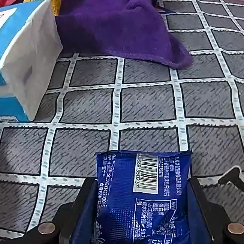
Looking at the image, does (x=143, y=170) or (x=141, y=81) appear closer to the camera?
(x=143, y=170)

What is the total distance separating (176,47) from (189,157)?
0.335 ft

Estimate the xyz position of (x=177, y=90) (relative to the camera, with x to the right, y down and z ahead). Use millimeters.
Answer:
(39, -23, 161)

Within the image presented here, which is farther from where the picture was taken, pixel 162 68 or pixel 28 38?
pixel 162 68

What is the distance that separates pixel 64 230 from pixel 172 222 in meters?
0.05

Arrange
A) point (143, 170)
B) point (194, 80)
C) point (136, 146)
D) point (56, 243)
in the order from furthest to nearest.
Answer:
point (194, 80) → point (136, 146) → point (143, 170) → point (56, 243)

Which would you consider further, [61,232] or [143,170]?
[143,170]

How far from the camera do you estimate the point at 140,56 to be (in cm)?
18.5

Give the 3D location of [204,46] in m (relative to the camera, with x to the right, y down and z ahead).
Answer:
(0.074, -0.069, 0.192)

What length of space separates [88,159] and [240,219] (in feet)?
0.30

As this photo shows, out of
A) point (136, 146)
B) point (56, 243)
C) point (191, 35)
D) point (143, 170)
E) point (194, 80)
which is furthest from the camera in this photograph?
point (191, 35)

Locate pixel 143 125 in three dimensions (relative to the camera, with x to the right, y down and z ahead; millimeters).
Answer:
(14, 2, 147)

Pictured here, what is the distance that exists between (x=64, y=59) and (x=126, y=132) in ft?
0.34

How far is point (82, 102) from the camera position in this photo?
166 millimetres

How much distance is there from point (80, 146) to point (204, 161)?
0.247 feet

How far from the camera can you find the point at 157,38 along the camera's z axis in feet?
0.57

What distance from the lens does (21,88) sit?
0.14 meters

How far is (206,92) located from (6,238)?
6.34 inches

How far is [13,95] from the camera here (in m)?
0.13

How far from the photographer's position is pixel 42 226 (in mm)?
77

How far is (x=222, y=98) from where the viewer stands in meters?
0.15

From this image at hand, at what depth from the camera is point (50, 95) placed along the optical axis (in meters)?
0.17

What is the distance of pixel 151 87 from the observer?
0.544 ft
